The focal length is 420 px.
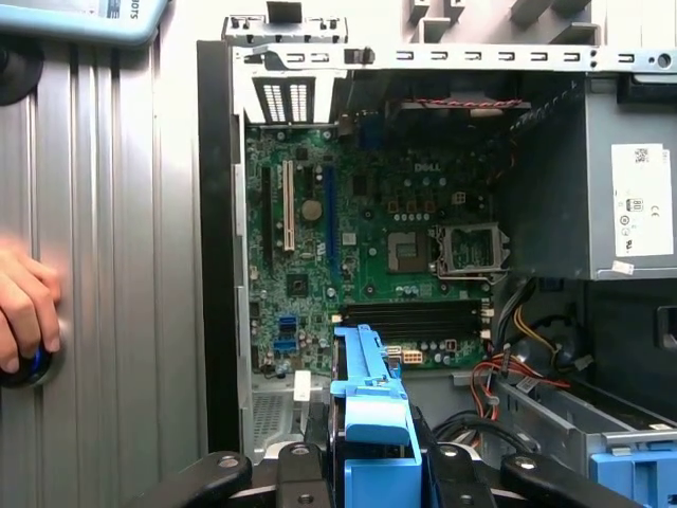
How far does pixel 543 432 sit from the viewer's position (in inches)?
13.31

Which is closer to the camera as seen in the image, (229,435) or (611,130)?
(229,435)

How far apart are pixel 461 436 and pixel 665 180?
0.887 feet

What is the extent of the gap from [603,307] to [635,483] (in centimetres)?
18.6

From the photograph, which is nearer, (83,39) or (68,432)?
(83,39)

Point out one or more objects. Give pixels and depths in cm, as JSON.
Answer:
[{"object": "round knob", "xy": [26, 369], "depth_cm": 38.1}]

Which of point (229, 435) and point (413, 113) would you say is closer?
point (229, 435)

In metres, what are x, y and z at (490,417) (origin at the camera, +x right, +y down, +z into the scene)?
(0.148, 0.154, 0.406)

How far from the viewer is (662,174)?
11.42 inches

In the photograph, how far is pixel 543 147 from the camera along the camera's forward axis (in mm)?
341

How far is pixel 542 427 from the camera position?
33.8 cm

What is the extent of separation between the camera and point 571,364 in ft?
1.420

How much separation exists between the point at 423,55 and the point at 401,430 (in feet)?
0.765

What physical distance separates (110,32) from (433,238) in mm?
364

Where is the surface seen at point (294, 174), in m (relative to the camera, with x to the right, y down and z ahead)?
(-0.043, -0.085, 0.414)

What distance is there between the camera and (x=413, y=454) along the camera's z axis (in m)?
0.118

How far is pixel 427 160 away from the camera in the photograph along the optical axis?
42.3 centimetres

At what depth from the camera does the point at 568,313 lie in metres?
0.443
